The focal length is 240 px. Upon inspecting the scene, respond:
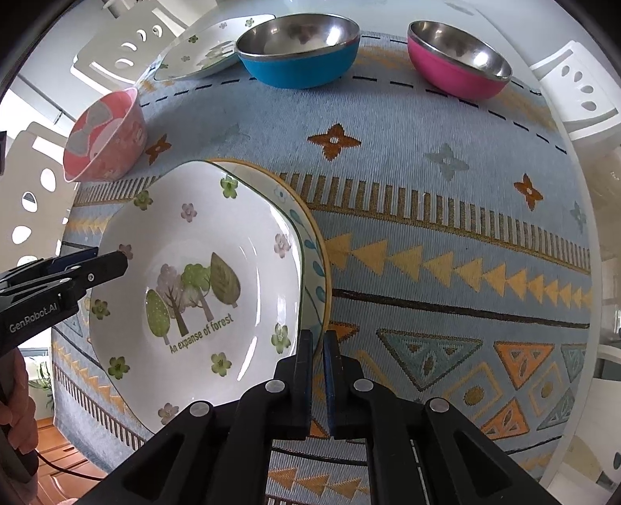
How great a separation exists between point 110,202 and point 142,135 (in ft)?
0.281

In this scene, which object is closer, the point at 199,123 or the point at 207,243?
the point at 207,243

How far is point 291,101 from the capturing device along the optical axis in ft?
0.674

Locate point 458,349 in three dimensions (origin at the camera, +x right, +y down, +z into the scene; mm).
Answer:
(105, 66, 138)

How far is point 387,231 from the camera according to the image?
0.164m

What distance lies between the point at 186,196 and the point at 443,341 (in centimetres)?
20.8

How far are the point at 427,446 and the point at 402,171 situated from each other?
0.178 meters

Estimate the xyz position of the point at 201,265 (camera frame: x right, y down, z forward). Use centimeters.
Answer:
(-7.7, 0.8, 16.0)

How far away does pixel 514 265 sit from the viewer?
0.145m

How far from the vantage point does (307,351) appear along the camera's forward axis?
0.094 meters

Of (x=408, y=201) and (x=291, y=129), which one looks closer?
(x=408, y=201)

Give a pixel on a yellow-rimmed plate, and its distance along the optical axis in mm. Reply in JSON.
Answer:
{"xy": [311, 249], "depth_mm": 130}

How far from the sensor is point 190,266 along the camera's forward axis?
0.532 ft

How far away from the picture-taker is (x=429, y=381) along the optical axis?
13.6 centimetres

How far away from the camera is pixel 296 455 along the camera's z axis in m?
0.134

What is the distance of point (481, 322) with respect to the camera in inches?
5.51

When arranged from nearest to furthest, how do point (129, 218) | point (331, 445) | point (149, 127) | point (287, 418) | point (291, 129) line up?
1. point (287, 418)
2. point (331, 445)
3. point (129, 218)
4. point (291, 129)
5. point (149, 127)

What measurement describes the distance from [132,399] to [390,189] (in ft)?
0.842
